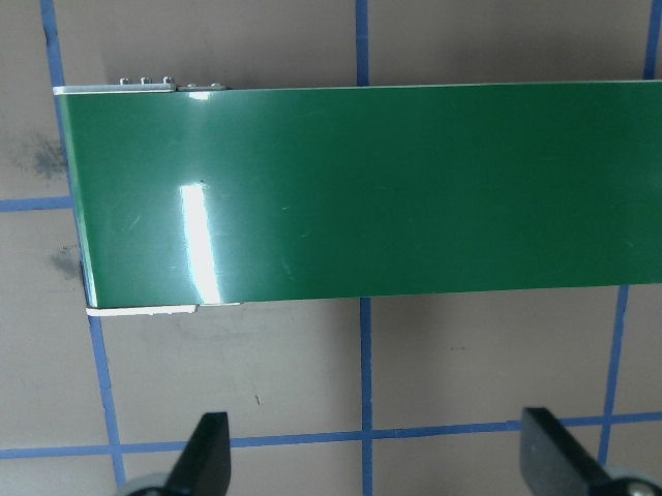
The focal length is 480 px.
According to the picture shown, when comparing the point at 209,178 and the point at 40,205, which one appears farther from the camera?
the point at 40,205

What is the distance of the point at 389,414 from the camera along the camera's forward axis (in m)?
0.462

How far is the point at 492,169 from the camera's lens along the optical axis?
13.45 inches

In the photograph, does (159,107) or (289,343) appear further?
(289,343)

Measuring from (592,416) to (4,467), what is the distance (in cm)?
57.3

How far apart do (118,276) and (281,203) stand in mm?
129

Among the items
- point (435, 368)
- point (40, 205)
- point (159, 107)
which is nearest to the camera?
point (159, 107)

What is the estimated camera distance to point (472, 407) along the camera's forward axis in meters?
0.465

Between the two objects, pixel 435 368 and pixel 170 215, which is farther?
pixel 435 368

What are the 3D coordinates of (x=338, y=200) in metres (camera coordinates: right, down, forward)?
(0.002, -0.033, 0.340)

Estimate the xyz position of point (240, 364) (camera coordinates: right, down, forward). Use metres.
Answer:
(-0.088, 0.108, 0.442)

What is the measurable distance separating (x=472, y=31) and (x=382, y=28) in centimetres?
7.3

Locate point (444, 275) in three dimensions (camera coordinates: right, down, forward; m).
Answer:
(0.081, 0.021, 0.356)

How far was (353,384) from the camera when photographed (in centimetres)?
45.3

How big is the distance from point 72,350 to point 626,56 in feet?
1.783

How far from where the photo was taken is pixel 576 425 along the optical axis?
476 mm

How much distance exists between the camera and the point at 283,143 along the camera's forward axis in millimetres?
330

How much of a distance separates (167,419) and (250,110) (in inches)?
11.92

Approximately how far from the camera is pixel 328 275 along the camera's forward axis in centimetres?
35.1

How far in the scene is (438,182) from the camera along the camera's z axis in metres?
0.341

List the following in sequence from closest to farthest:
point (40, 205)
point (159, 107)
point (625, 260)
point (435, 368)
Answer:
point (159, 107) < point (625, 260) < point (40, 205) < point (435, 368)

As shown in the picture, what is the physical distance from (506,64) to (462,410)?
319 millimetres

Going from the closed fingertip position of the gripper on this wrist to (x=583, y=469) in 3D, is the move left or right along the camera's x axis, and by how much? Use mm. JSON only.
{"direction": "right", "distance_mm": 46}

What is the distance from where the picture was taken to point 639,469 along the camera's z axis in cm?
49.2

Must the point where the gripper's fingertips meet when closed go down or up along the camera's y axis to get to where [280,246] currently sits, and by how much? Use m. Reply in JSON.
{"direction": "up", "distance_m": 0.059}

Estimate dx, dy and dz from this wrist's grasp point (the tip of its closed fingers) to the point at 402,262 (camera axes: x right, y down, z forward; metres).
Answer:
(0.038, -0.047, 0.192)

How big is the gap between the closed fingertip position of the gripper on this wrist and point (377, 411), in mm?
318
